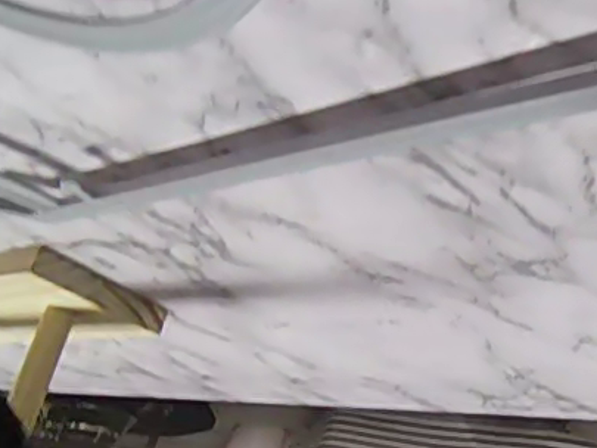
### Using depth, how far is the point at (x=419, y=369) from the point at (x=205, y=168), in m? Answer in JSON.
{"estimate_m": 0.215}

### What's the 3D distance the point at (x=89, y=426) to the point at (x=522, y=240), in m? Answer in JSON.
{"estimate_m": 0.582}

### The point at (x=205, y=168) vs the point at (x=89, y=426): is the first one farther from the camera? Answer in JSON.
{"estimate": false}

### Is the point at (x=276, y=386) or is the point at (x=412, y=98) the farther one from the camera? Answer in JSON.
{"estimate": "point at (x=276, y=386)"}

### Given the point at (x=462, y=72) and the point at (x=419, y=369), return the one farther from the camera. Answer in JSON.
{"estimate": "point at (x=419, y=369)"}

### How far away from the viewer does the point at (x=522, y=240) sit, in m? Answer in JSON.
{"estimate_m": 0.279}

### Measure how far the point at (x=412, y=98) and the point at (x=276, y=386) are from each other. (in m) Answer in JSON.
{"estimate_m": 0.361}

